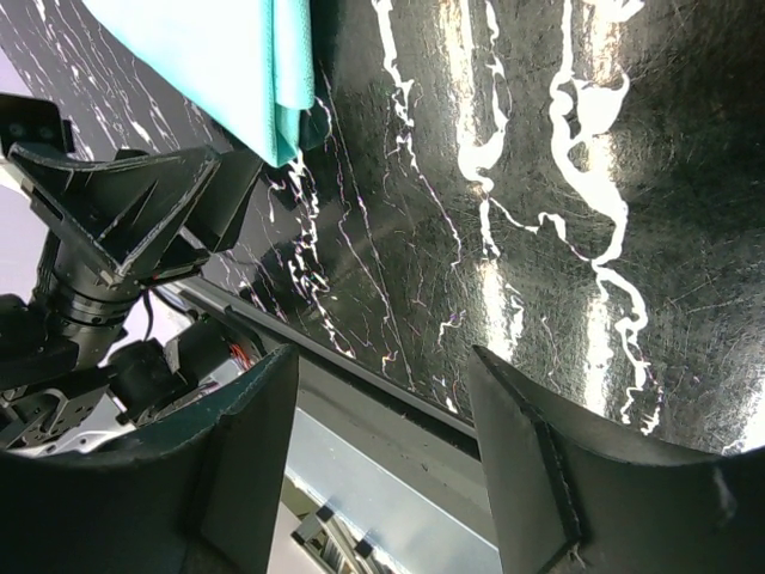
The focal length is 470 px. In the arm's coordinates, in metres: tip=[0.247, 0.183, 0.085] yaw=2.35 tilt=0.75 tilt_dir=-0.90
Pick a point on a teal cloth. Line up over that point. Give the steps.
Teal cloth: at (234, 56)
Where the gripper would land: (511, 239)
Gap right in the image ≈ -0.136 m
Gap up in the image ≈ 0.047 m
Image right, in the arm's axes = (cos(yaw), sin(yaw)) = (cos(2.35), sin(2.35)) = (-0.703, 0.711)
Image up, in the arm's axes = (-sin(yaw), cos(yaw)) = (-0.711, -0.703)
Move = gap right × image right + gap up × image up = -0.136 × (-0.703, 0.711) + 0.047 × (-0.711, -0.703) = (0.062, -0.130) m
Target = tip + move = (0.247, 0.183) + (0.062, -0.130) = (0.309, 0.053) m
Length of the move = √(0.062² + (-0.130)²) = 0.144 m
Lined up before moving (within 0.02 m)? 0.144 ≥ 0.02, so no
